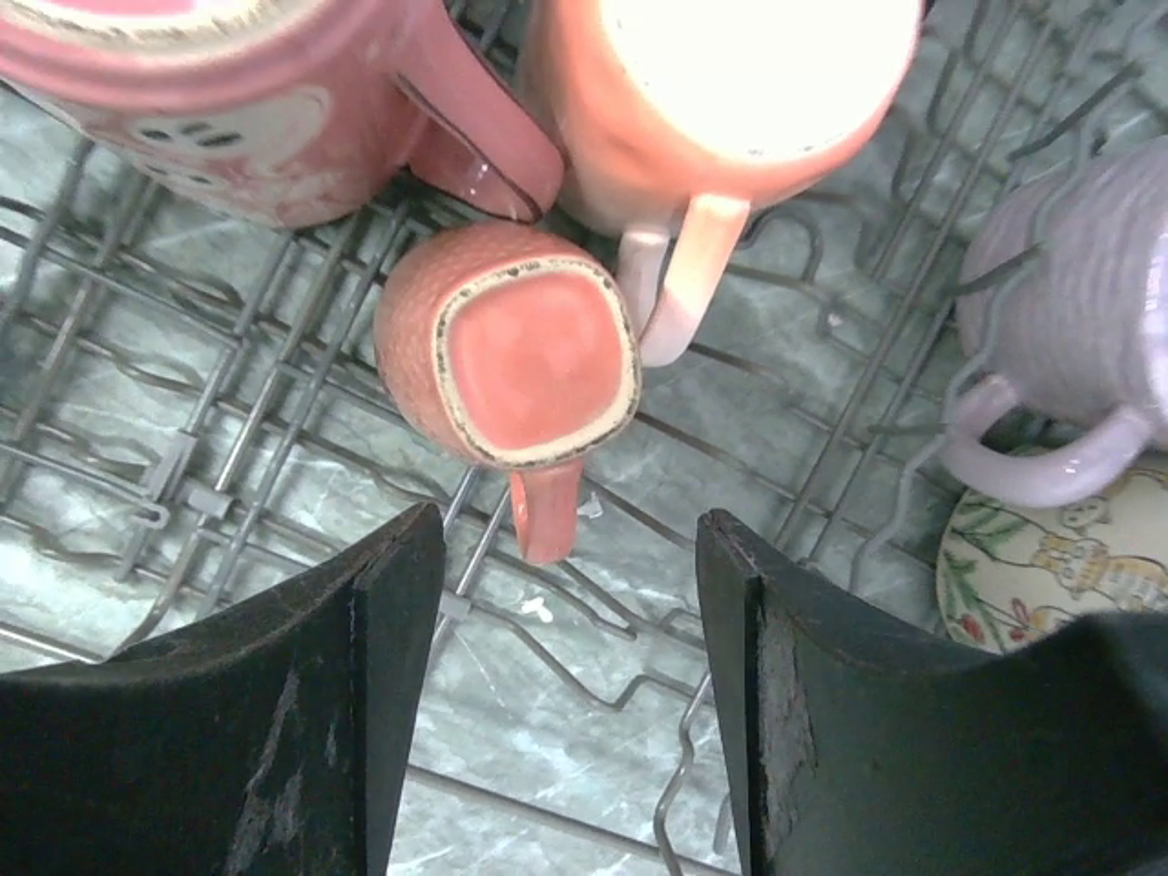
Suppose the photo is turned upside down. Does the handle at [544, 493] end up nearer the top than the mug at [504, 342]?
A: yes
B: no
A
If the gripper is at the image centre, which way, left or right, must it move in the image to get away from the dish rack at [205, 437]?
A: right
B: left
A
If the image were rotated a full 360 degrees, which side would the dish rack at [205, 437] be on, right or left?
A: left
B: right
A
